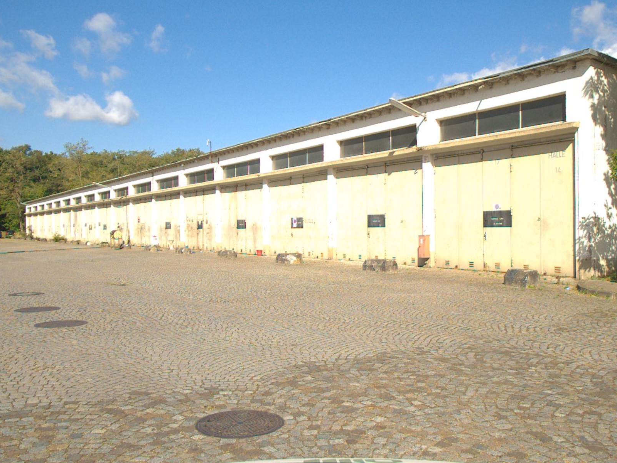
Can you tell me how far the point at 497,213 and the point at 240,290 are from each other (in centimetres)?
828

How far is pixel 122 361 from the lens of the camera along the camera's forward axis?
7498 mm

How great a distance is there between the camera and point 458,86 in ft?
63.9

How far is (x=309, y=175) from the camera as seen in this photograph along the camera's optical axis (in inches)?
1109

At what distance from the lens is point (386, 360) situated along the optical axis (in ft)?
23.7

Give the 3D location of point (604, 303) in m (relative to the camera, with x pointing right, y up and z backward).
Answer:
(5.99, -1.38, -12.49)

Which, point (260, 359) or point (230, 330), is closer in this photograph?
point (260, 359)

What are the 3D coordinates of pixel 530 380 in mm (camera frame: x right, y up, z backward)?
(2231, -1427, -6232)

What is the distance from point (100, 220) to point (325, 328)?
55.7m

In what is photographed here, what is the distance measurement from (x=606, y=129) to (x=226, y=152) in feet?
74.0

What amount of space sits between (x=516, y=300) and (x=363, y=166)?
12510 mm

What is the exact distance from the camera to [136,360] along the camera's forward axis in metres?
7.51

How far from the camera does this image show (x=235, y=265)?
24641 mm

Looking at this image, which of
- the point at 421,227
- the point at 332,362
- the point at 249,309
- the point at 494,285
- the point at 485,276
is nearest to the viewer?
the point at 332,362

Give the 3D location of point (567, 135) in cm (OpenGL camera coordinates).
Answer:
(705, 249, -1678)

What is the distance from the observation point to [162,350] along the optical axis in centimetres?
813

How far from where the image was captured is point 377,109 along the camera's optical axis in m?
23.0

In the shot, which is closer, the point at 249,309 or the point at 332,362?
the point at 332,362

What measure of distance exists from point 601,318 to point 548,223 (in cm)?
738

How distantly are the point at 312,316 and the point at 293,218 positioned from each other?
18.4m

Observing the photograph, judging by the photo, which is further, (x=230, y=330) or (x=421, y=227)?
(x=421, y=227)

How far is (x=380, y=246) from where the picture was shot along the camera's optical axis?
78.2 feet

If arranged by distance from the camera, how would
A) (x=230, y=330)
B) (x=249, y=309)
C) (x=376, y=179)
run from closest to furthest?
(x=230, y=330)
(x=249, y=309)
(x=376, y=179)
